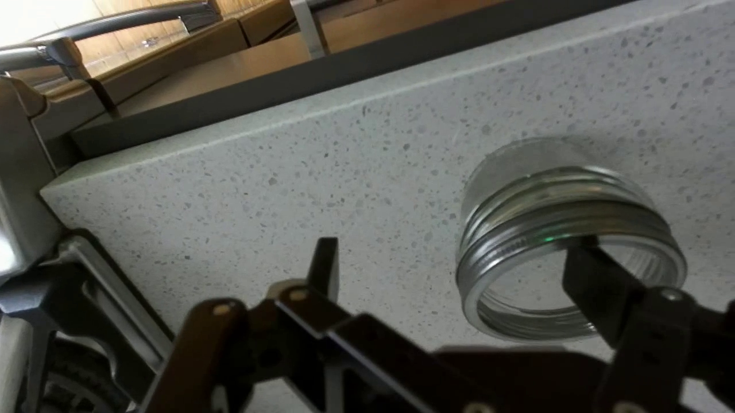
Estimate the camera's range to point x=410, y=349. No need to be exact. 0.09 meters.
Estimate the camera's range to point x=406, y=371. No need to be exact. 0.08 meters.
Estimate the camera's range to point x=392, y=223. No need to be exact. 0.25 meters.
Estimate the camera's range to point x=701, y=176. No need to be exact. 0.22 meters.
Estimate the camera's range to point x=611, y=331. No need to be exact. 0.13 meters.
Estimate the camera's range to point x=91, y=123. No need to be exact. 0.29 meters.
